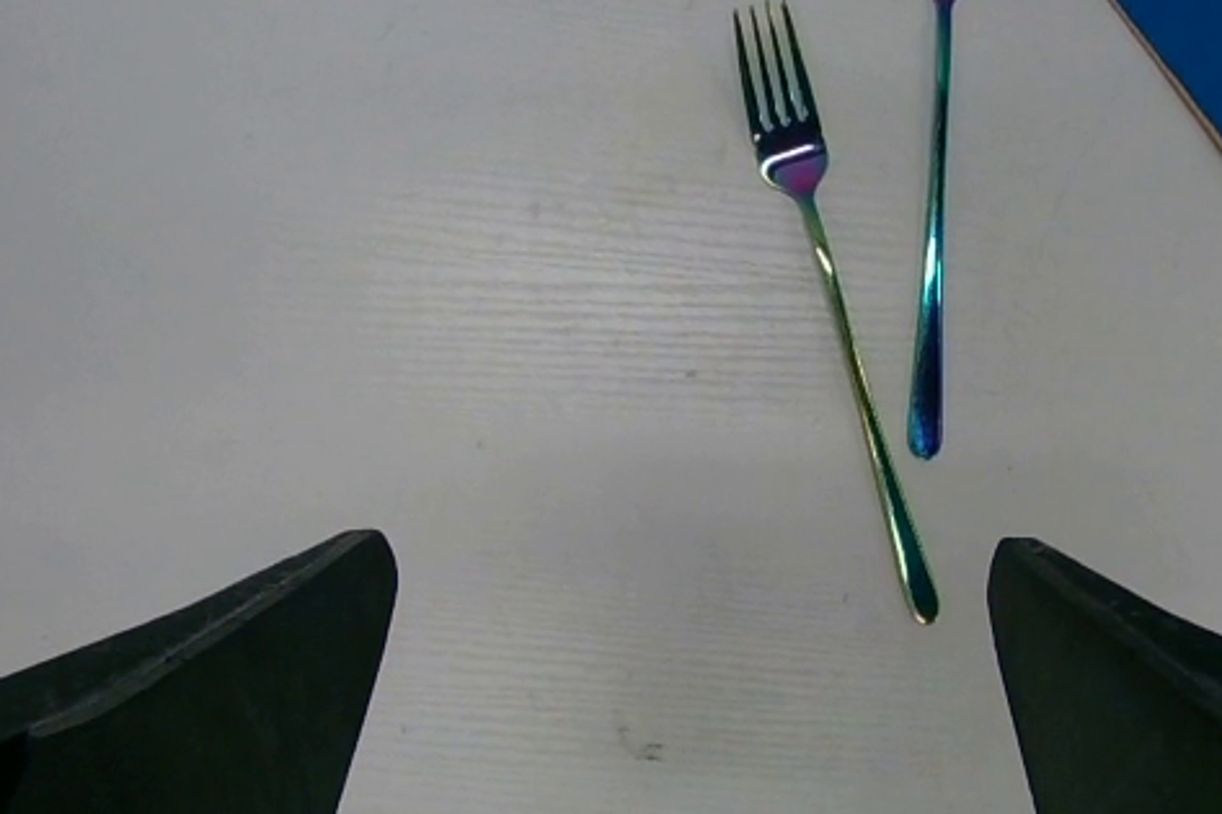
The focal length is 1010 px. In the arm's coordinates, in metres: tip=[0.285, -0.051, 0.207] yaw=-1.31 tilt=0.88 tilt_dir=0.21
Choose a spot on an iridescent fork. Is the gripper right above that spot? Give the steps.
Iridescent fork: pixel (830, 282)
Spot straight below the gripper: (678, 488)
Offset right in the picture ~ 0.050 m
Offset up in the picture ~ 0.068 m
Picture right, in the arm's axes = (cos(yaw), sin(yaw)) = (cos(-1.31), sin(-1.31)) = (0.258, -0.966)
Picture up, in the arm's axes = (-sin(yaw), cos(yaw)) = (0.966, 0.258)
Move = offset right * picture right + offset up * picture up = 0.050 * (0.258, -0.966) + 0.068 * (0.966, 0.258) = (0.079, -0.031) m
Target = tip + move = (0.285, -0.051) + (0.079, -0.031) = (0.364, -0.082) m
Distance to move = sqrt(0.079**2 + (-0.031)**2) = 0.085 m
Lined up (within 0.02 m)? 0.085 >= 0.02, so no
